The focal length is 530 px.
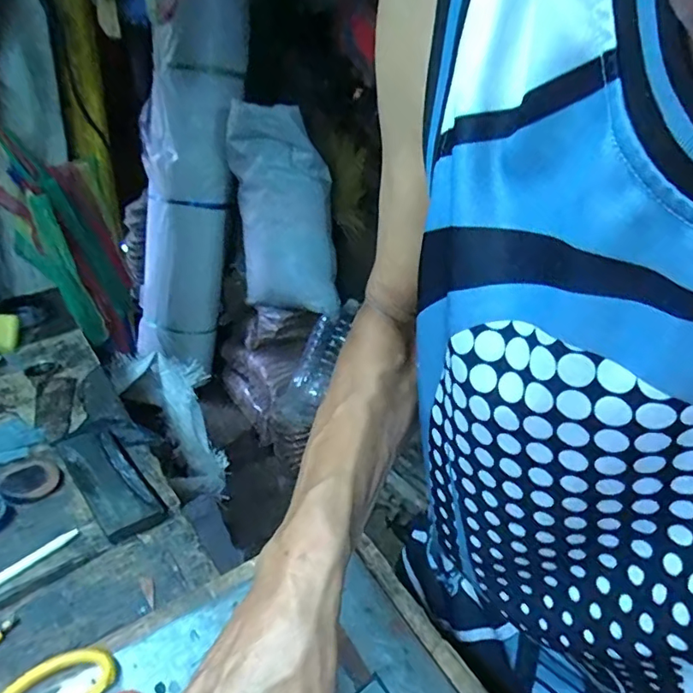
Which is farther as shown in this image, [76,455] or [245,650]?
[76,455]

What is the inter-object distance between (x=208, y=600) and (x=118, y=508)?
14.8 centimetres

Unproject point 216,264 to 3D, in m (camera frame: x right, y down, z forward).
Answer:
(-0.509, -0.321, 2.068)

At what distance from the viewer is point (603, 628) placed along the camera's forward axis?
0.886ft

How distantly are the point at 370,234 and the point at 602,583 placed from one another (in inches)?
65.15

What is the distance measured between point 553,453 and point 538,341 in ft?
0.172

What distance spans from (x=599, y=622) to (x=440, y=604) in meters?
0.258

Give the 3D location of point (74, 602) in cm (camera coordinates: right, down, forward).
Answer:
(-21.8, 20.6, 42.2)

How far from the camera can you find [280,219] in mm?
1704

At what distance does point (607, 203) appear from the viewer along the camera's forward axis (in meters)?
0.184

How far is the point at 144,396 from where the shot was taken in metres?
1.006

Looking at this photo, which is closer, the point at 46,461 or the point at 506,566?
the point at 506,566

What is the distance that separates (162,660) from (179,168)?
1.698 meters

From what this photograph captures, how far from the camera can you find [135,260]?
2274 mm

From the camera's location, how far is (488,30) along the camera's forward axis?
0.211 meters

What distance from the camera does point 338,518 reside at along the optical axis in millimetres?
304

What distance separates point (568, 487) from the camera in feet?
0.788

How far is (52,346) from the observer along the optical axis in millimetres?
772

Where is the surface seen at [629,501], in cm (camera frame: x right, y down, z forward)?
(12.7, 7.0, 23.6)

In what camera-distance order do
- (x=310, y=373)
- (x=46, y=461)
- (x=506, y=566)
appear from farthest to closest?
1. (x=310, y=373)
2. (x=46, y=461)
3. (x=506, y=566)

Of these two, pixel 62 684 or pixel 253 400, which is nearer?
pixel 62 684

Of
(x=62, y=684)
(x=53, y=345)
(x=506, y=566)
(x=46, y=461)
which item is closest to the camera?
(x=506, y=566)

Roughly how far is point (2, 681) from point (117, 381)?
0.596 meters
